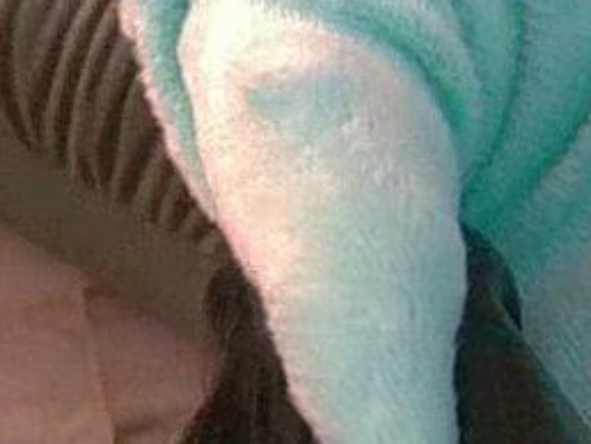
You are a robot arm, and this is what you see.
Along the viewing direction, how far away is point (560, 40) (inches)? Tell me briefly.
In this image, the depth of point (560, 40) is roughly 4.1 in.
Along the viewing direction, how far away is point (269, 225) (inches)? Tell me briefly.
In this image, the depth of point (269, 225) is roughly 2.6 in.
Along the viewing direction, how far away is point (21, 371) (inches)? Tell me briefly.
In this image, the depth of point (21, 371) is roughly 35.6 in.
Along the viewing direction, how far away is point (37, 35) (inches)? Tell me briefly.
In this image, the depth of point (37, 35) is roughly 23.6 in.
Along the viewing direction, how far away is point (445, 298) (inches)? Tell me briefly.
In this image, the depth of point (445, 298) is roughly 2.6 in.
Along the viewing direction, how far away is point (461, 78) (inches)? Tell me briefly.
In this image, the depth of point (461, 78) is roughly 3.4 in.
